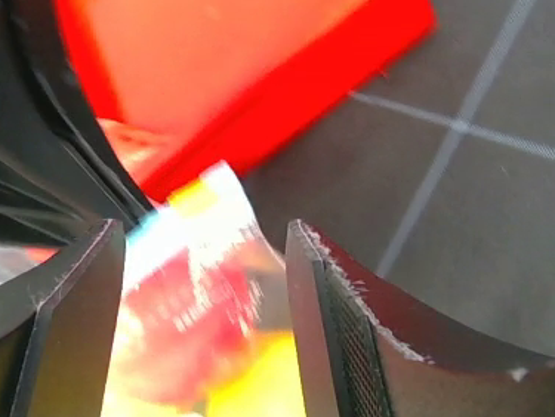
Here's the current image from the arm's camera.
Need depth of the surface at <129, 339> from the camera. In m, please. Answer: 0.199 meters
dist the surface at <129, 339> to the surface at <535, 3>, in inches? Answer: 10.9 inches
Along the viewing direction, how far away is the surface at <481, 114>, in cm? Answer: 31.9 centimeters
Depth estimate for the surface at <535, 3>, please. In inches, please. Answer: 12.7 inches
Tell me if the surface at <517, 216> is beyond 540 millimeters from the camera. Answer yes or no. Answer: No
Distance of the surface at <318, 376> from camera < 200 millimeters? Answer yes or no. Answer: Yes
